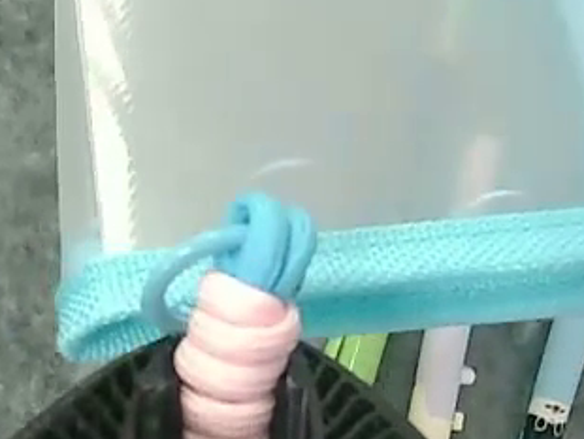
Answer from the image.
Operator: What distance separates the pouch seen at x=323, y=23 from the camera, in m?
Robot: 0.238
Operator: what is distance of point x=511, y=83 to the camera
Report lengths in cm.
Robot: 24.1
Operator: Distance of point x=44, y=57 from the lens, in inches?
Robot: 9.1
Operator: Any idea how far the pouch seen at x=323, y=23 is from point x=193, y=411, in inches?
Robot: 5.7
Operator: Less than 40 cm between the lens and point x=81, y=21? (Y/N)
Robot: Y
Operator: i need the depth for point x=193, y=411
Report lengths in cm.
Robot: 12.1
